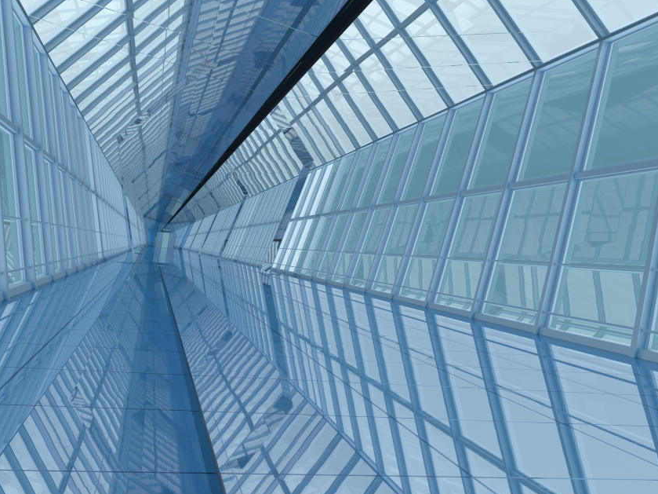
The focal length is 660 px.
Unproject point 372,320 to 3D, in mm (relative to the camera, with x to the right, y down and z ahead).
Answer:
(604, 942, 9921)

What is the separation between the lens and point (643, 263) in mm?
42884

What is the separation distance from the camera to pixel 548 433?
3958 mm

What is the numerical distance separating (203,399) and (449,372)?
7.81 ft

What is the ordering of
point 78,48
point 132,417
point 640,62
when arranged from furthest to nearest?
point 640,62
point 78,48
point 132,417

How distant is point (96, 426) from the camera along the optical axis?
327cm

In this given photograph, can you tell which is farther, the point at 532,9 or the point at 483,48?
the point at 483,48

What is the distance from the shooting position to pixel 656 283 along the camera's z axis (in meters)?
8.12

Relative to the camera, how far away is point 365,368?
557 cm

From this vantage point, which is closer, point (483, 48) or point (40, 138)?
point (483, 48)

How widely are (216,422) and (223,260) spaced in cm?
4108

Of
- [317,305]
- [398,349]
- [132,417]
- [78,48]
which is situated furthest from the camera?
[78,48]

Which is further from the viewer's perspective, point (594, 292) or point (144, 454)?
point (594, 292)

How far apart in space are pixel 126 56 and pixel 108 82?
9.79ft

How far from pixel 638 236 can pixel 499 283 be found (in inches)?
498

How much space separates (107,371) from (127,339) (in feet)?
4.75

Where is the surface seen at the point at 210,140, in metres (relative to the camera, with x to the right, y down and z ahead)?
(-3.42, -2.96, 19.18)

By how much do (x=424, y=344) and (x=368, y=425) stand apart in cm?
385

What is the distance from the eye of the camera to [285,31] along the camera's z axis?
8.62 metres

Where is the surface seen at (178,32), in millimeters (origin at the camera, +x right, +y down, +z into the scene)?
(-2374, -3232, 9957)

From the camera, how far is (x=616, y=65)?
146 feet

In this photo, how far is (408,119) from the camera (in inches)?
688

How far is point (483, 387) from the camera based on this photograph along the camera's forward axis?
5.20 meters
